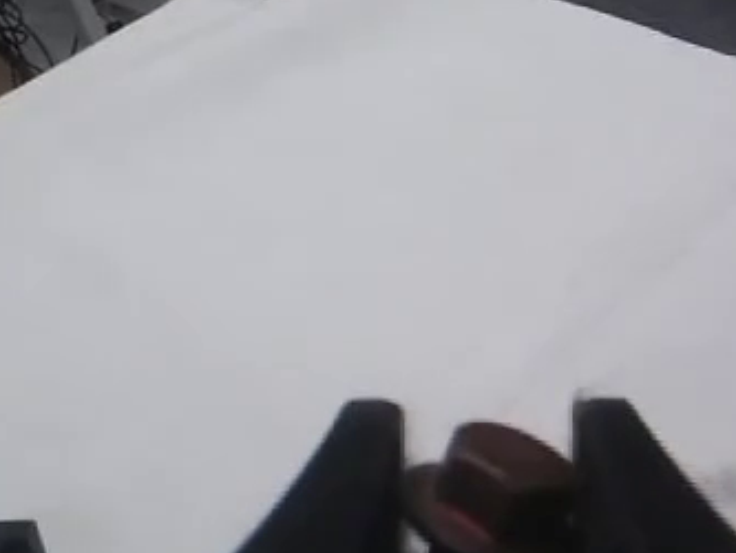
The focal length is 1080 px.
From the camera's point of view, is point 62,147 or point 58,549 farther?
point 62,147

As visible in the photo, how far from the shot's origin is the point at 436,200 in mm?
506

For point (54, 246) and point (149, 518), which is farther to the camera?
point (54, 246)

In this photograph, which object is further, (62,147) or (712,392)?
(62,147)

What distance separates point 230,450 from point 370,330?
73 millimetres

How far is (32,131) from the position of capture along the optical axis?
2.020 feet

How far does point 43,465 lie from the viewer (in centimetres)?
45.5

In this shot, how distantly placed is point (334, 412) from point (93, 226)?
0.18 meters

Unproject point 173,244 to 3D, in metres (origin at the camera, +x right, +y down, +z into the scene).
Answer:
(-0.091, -0.016, 0.528)

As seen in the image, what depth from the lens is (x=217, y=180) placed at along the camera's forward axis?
55.2 cm

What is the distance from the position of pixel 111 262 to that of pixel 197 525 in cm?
15.9

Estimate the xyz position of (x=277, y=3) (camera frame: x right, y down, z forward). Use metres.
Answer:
(-0.054, -0.163, 0.645)

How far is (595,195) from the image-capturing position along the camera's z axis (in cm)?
48.4

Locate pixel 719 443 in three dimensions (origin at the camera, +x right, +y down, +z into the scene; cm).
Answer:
(12.5, 6.0, 38.4)

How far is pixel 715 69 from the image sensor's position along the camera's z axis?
52.5cm

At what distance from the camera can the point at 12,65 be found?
182.5cm

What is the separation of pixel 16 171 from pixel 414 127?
0.701 feet

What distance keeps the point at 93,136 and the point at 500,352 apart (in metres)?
0.28

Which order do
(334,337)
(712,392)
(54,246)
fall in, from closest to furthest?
(712,392) < (334,337) < (54,246)

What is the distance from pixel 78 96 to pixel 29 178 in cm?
6.6

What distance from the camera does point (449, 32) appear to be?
1.949 feet

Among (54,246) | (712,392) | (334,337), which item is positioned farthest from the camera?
(54,246)

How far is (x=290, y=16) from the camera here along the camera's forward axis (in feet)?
2.07
